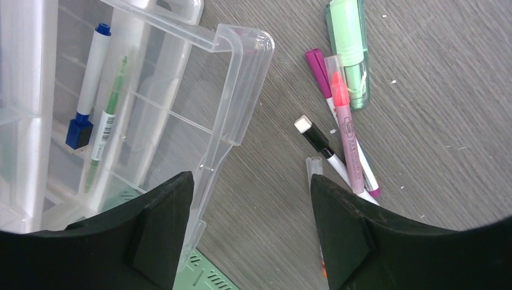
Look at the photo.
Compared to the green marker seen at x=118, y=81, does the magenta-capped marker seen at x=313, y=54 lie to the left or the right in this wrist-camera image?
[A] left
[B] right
[B] right
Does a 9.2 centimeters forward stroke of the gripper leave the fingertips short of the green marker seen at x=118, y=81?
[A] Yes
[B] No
[A] Yes
